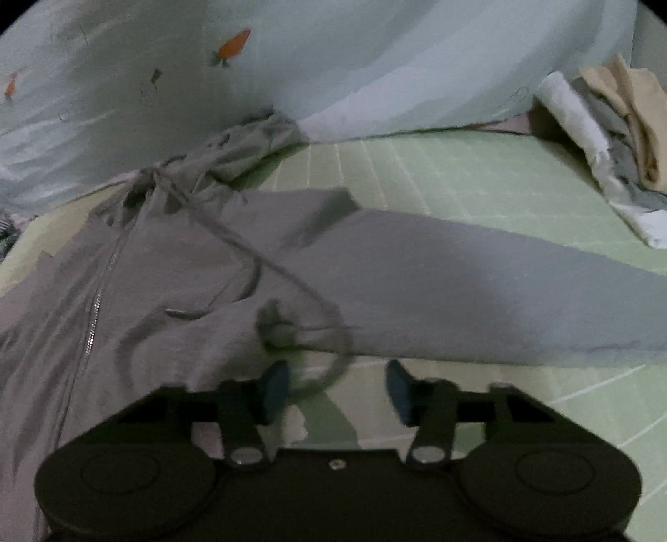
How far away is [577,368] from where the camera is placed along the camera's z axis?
0.16 metres

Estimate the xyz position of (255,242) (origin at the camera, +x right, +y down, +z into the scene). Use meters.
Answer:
(-0.070, -0.041, 0.245)

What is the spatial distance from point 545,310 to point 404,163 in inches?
9.77

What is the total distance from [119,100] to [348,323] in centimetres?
47.7

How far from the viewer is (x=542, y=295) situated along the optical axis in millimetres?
203

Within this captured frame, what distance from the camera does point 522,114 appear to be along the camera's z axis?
429mm

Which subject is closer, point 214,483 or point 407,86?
point 214,483

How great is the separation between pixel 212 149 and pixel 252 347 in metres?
0.27

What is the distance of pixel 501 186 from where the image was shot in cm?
31.7

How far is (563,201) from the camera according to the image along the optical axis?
297 millimetres

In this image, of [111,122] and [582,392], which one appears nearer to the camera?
[582,392]

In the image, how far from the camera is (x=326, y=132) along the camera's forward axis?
1.359ft

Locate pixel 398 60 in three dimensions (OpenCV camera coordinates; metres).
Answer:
(0.077, -0.325, 0.345)

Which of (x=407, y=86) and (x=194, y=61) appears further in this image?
(x=407, y=86)

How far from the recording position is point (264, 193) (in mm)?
298

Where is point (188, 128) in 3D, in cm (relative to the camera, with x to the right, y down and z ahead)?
(-23.7, -25.3, 39.1)

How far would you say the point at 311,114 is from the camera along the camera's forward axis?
407 millimetres

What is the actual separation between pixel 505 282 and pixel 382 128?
0.31 m

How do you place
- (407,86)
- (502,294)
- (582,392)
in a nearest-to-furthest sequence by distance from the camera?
(582,392) → (502,294) → (407,86)

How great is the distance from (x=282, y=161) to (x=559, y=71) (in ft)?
1.62

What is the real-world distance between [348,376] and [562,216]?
11.46 inches

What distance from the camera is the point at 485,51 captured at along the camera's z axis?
0.32 metres

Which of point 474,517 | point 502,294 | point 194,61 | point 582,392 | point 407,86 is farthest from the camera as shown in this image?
point 407,86
